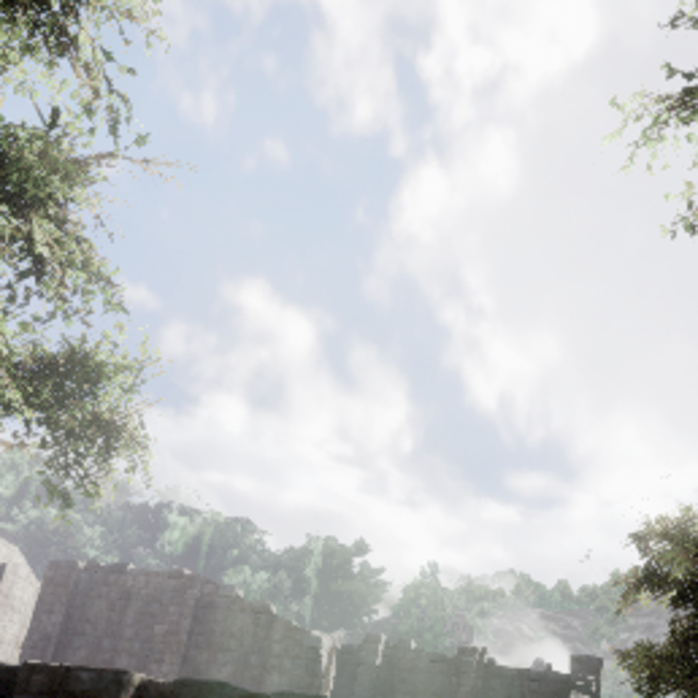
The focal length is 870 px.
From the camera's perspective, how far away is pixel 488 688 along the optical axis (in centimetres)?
3599

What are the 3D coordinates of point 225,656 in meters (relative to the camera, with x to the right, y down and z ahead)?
(-4.21, 10.87, 30.15)

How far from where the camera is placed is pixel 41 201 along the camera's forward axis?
9.40 metres

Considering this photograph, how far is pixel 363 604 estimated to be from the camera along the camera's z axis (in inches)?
2865

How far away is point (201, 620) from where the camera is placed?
3102 centimetres

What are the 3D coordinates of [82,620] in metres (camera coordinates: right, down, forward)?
(-9.69, 10.16, 32.24)

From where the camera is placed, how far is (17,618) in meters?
40.4

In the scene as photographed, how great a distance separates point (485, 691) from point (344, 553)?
131 feet

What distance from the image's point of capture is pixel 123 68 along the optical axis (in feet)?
27.3

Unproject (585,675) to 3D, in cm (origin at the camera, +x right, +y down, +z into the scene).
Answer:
(1006, 1383, 3490)

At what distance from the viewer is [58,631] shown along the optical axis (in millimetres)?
31921

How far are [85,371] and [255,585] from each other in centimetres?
5403

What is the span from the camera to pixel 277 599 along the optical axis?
59920 mm

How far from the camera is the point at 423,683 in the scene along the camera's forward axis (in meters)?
36.9
